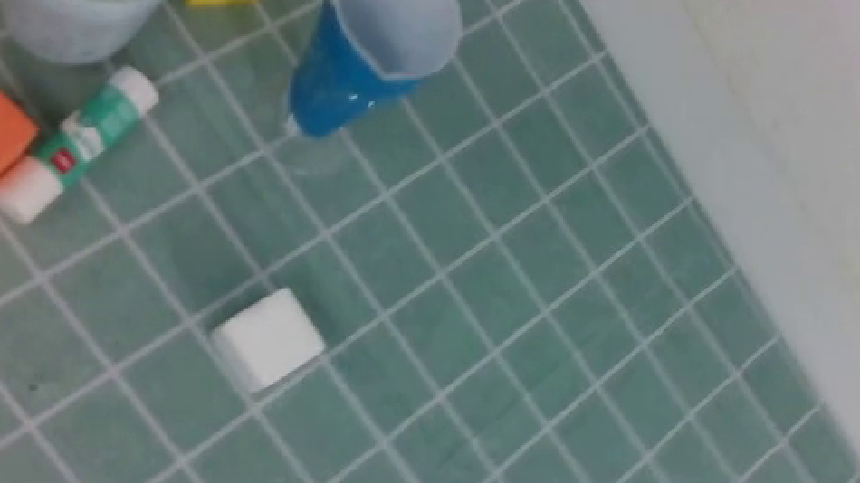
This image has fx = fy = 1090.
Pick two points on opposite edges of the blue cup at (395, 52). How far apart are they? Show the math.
True span ≈ 5.1 cm
Endpoints: (316, 24), (441, 69)
Span in pixels = √((441 - 316)² + (69 - 24)²) = 133 px
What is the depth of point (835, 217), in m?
0.597
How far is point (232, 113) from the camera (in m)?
0.527
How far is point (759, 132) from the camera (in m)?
0.602
